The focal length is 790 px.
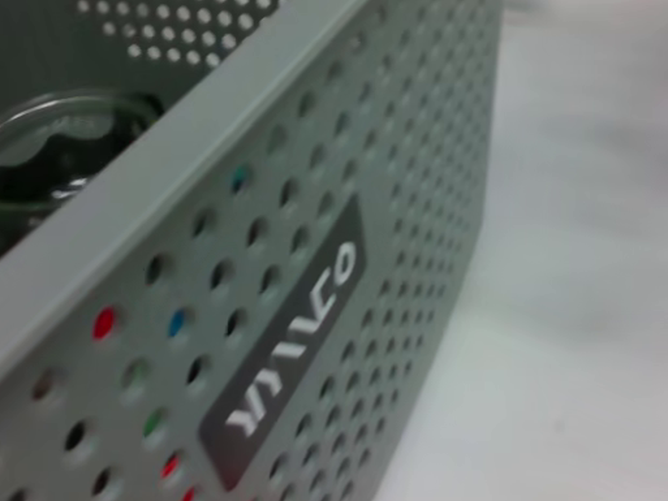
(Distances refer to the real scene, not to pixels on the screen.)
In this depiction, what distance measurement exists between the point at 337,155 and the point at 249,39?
0.036 metres

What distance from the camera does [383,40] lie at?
0.148m

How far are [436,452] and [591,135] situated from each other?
0.172m

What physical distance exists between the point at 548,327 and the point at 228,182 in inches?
7.23

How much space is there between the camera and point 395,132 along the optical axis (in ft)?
0.539

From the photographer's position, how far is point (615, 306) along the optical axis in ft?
0.895

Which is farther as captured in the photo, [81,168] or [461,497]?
[81,168]

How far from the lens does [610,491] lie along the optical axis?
22.3cm

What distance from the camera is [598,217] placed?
0.306 meters

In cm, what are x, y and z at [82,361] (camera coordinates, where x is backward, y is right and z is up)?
(-9.2, -2.9, -1.3)

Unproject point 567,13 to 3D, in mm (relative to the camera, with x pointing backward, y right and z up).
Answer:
(-422, 120, 122)

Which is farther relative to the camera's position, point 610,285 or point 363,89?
point 610,285

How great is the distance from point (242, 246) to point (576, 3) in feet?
1.198

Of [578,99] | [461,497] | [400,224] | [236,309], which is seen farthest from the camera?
[578,99]

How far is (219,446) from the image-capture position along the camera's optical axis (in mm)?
124

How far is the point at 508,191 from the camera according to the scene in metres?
0.321

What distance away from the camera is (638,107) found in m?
0.356

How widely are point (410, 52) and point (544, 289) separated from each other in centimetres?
14.1

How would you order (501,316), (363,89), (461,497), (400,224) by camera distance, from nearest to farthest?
(363,89) < (400,224) < (461,497) < (501,316)

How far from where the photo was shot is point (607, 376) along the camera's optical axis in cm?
25.2

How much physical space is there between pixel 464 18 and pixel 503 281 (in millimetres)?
114

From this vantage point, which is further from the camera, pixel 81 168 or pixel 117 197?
pixel 81 168

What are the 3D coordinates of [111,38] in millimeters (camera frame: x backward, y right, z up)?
(-355, -99, 95)
